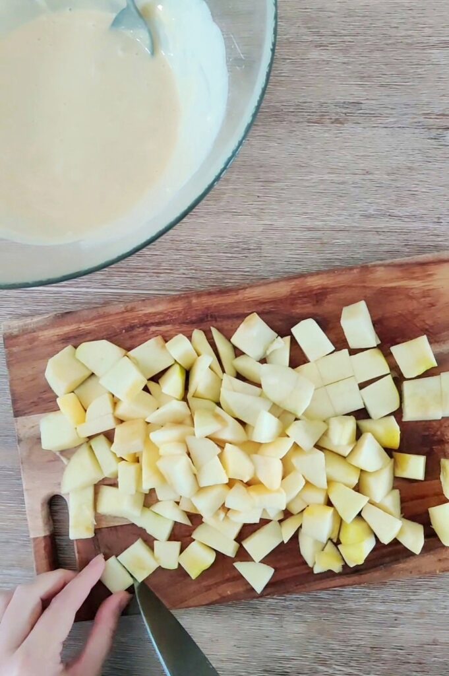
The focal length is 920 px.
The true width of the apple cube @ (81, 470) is 0.8 inches.
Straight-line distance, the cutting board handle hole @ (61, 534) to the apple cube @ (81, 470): 1.9 inches.
